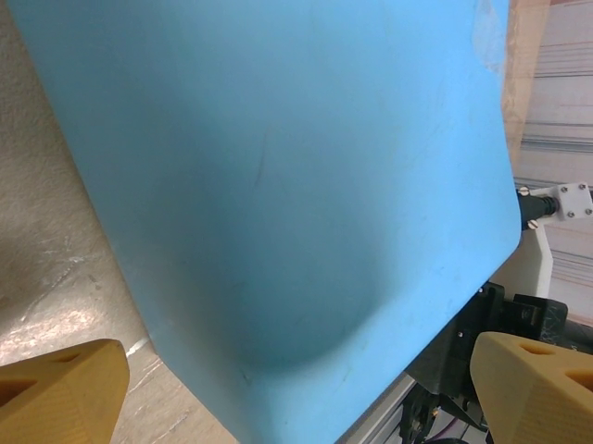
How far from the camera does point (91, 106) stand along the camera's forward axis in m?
0.08

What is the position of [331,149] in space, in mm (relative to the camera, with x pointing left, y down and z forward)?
(-9, -16, 80)

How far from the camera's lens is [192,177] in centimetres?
6.6

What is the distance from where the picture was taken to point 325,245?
82mm

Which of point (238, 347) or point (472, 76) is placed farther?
point (472, 76)

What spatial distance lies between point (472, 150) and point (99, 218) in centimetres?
12.4

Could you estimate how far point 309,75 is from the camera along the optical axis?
0.246ft

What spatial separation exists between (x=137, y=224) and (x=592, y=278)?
2.430 ft

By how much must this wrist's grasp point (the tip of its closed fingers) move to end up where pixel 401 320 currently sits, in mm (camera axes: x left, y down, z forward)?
(-31, -5, 12)

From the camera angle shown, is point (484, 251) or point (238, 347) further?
point (484, 251)

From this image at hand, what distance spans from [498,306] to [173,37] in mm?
192

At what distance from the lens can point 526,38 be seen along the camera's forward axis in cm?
44.9

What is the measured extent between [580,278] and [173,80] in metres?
0.75

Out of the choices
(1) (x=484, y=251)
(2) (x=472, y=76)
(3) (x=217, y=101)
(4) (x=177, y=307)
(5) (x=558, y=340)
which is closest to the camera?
(3) (x=217, y=101)

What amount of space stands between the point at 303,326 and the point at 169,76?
2.22 inches

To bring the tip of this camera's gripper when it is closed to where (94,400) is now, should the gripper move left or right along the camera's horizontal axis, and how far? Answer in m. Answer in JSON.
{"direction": "left", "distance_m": 0.046}

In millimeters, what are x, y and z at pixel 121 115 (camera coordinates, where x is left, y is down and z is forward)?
(34, -21, 71)

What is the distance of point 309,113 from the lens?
76 millimetres

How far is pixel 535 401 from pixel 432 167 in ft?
0.21

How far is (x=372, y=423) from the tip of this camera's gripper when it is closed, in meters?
0.29

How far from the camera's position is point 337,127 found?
0.266ft

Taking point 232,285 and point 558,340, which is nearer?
point 232,285

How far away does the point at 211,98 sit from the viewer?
6.3 cm

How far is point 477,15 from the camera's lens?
0.12 meters

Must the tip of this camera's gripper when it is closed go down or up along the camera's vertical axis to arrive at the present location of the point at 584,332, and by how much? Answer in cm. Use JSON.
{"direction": "down", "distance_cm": 2.8}

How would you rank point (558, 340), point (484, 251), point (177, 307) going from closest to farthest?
point (177, 307)
point (484, 251)
point (558, 340)

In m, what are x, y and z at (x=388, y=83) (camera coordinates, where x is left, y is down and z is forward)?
(-0.024, -0.034, 0.091)
